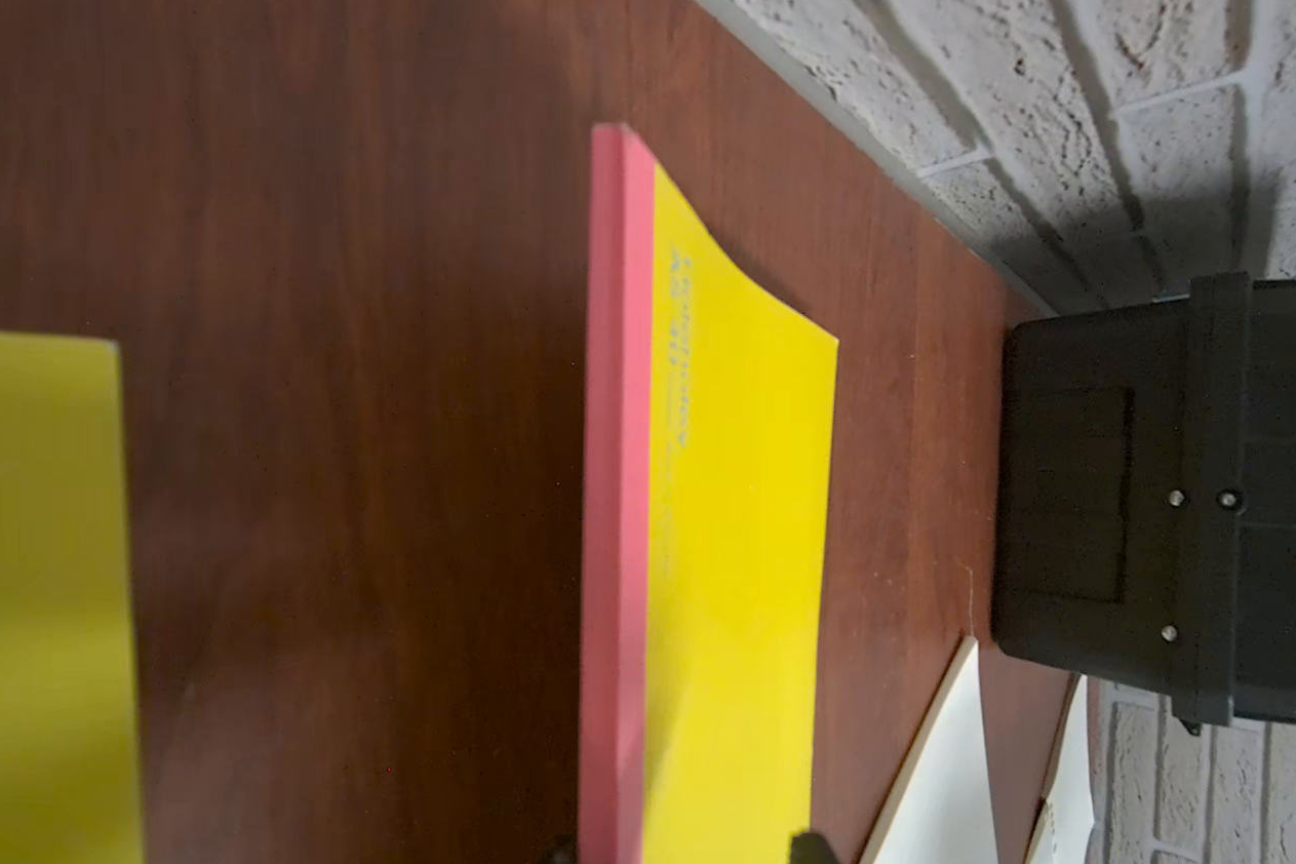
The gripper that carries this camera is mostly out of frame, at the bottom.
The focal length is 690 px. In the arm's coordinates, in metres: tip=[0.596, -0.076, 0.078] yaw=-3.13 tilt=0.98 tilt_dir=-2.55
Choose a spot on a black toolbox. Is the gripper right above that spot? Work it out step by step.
Black toolbox: at (1220, 506)
Going straight down, the gripper lands at: (654, 834)
Error right in the picture ≈ 0.340 m
Error up in the picture ≈ 0.031 m
Picture right, in the arm's axes = (cos(yaw), sin(yaw)) = (cos(-3.13), sin(-3.13)) = (-1.000, -0.012)
Picture up, in the arm's axes = (-sin(yaw), cos(yaw)) = (0.012, -1.000)
Move = error right * picture right + error up * picture up = 0.340 * (-1.000, -0.012) + 0.031 * (0.012, -1.000) = (-0.340, -0.035) m
Goal = tip + move = (0.596, -0.076) + (-0.340, -0.035) = (0.256, -0.111) m
Distance to move = sqrt((-0.340)^2 + (-0.035)^2) = 0.342 m
Lined up (within 0.02 m)? 0.342 >= 0.02, so no
